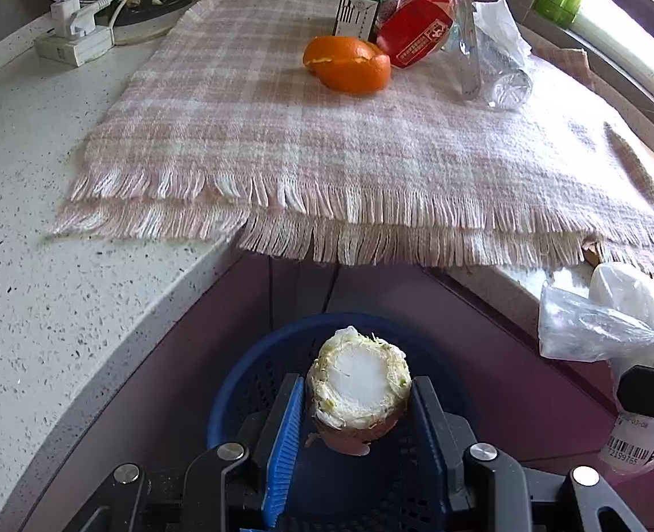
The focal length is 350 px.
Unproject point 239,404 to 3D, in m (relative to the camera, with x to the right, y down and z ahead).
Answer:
(-0.086, 0.131, 0.313)

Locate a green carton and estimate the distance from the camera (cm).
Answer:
(367,7), 28.3 cm

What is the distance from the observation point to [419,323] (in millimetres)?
340

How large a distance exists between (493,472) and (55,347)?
0.629 ft

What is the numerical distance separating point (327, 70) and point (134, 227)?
18.2 centimetres

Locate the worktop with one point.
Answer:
[10,301]

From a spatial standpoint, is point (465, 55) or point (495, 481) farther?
point (465, 55)

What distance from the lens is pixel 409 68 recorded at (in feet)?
1.04

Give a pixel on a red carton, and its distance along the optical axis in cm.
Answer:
[418, 41], 28.8 cm

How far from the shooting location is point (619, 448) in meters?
0.11

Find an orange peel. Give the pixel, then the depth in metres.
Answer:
(350, 64), 0.242 metres

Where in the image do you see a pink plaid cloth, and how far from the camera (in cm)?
[352,164], 22.6 cm

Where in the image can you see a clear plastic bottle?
(504,78)

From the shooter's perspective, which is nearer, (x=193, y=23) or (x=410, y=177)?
(x=410, y=177)

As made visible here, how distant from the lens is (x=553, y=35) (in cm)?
46.4

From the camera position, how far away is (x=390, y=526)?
329 mm

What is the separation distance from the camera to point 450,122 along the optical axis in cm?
27.1

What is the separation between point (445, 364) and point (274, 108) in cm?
28.3

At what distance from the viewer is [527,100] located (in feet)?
0.96

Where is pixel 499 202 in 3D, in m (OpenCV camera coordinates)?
(0.121, -0.048, 0.226)

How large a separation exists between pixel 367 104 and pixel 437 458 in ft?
0.85

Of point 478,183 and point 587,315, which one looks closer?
point 587,315

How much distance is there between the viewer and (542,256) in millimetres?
215
